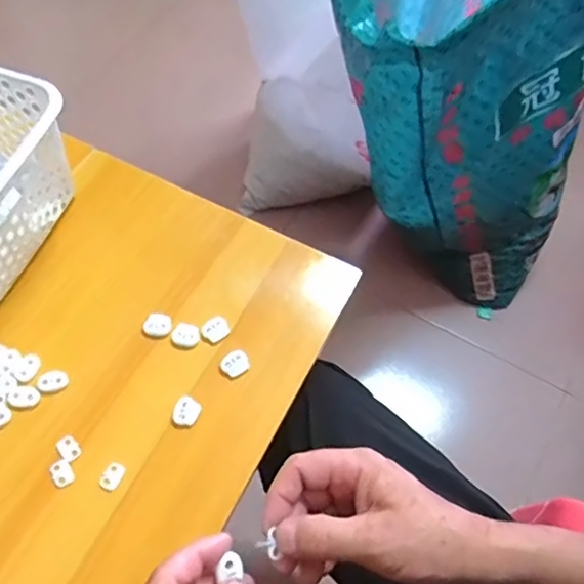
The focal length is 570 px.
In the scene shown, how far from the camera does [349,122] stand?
100.8 centimetres

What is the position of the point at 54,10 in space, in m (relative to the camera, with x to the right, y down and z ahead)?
(-0.721, -0.855, 1.740)

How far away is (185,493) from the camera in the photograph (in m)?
0.457

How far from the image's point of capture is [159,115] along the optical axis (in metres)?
1.876

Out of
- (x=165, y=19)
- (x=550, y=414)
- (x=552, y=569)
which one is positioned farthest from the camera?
(x=165, y=19)

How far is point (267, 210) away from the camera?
1.153 metres

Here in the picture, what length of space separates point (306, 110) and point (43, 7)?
1155 mm

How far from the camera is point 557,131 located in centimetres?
86.7

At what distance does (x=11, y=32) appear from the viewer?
1.735m

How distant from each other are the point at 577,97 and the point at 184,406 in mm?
734

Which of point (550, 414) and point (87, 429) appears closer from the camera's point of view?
point (87, 429)

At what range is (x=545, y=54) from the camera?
73.8 cm

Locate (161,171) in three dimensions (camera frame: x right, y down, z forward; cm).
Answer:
(-44.7, -41.2, 195.8)

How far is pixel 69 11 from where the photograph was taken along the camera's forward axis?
174.9cm

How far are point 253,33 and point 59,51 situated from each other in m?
1.066

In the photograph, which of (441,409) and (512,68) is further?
(441,409)

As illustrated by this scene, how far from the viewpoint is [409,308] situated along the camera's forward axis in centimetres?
111.3

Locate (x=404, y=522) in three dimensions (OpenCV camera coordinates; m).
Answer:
(0.063, 0.130, 0.323)

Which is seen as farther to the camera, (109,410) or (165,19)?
(165,19)

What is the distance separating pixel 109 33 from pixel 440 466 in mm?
1740

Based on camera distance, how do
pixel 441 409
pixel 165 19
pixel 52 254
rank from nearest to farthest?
pixel 52 254, pixel 441 409, pixel 165 19

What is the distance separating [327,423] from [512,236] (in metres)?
0.605

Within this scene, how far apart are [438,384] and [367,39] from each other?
71.0cm
